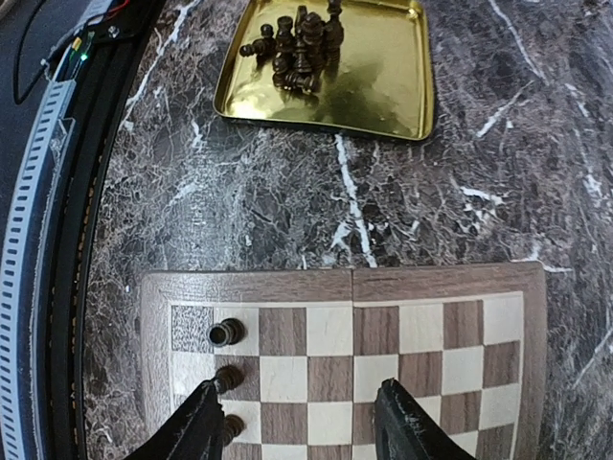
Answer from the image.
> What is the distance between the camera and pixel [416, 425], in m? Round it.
Roughly 0.07 m from the viewpoint.
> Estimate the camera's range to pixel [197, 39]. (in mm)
About 280 mm from the camera.
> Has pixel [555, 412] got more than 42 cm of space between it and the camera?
no
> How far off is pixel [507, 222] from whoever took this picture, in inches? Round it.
I'd say 9 in.
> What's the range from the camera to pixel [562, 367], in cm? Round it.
It's about 20 cm away.
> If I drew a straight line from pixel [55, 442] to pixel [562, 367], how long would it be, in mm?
Roughly 461 mm.
